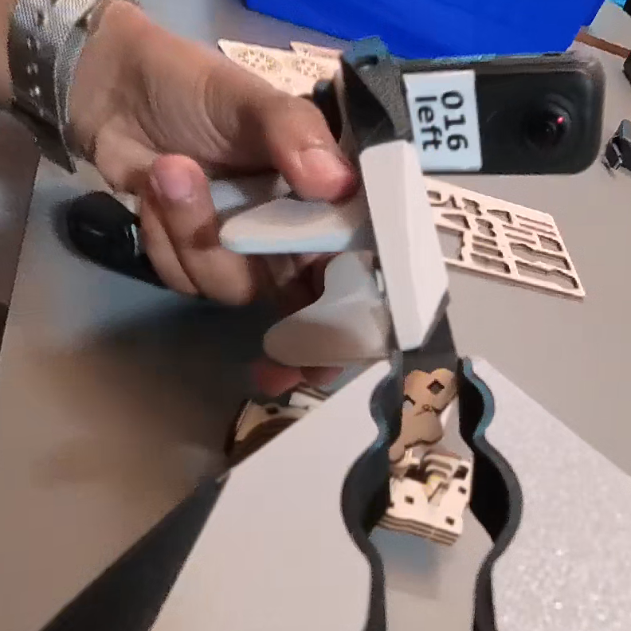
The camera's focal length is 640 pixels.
| the cut-out wooden parts sheet at (506, 233) depth from viewpoint (centimeters) | 39.8 |
| nearer of the model at (428, 502) and pixel (411, 267) | pixel (411, 267) |
| camera range to pixel (133, 132) (centimeters) | 26.4 |
| distance pixel (446, 389) to the model at (428, 502) (centimeters) | 7.9 |
| pixel (446, 389)/pixel (623, 617) farther from lens | pixel (446, 389) |
